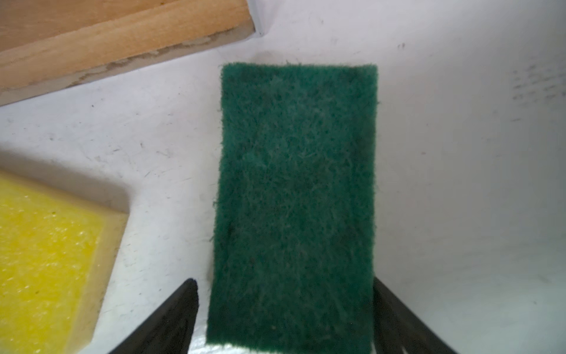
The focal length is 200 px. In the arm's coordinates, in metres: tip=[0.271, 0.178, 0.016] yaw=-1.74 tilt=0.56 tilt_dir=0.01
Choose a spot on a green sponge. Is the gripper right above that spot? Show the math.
Green sponge: at (291, 298)
Where the gripper would land: (280, 287)
Gap right in the image: about 0.006 m
Gap up in the image: about 0.001 m
Image right, in the arm's axes = (cos(yaw), sin(yaw)) = (cos(-1.74), sin(-1.74)) = (-0.168, -0.986)
Image up, in the arm's axes = (-sin(yaw), cos(yaw)) = (0.986, -0.168)
Move = gap right * image right + gap up * image up = 0.006 * (-0.168, -0.986) + 0.001 * (0.986, -0.168) = (0.000, -0.006) m
New position = tip + move = (0.271, 0.178) + (0.000, -0.006) = (0.271, 0.172) m
Distance to move = sqrt(0.000^2 + (-0.006)^2) = 0.006 m
Lined up (within 0.02 m)? 0.006 < 0.02, so yes
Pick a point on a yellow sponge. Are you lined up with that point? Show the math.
Yellow sponge: at (59, 232)
Where the gripper would land: (280, 287)
Gap right in the image: about -0.104 m
Gap up in the image: about 0.024 m
Image right, in the arm's axes = (cos(yaw), sin(yaw)) = (cos(-1.74), sin(-1.74)) = (-0.168, -0.986)
Image up, in the arm's axes = (-sin(yaw), cos(yaw)) = (0.986, -0.168)
Move = gap right * image right + gap up * image up = -0.104 * (-0.168, -0.986) + 0.024 * (0.986, -0.168) = (0.041, 0.099) m
New position = tip + move = (0.271, 0.178) + (0.041, 0.099) = (0.312, 0.277) m
Distance to move = sqrt(0.041^2 + 0.099^2) = 0.107 m
Lined up (within 0.02 m)? 0.107 >= 0.02, so no
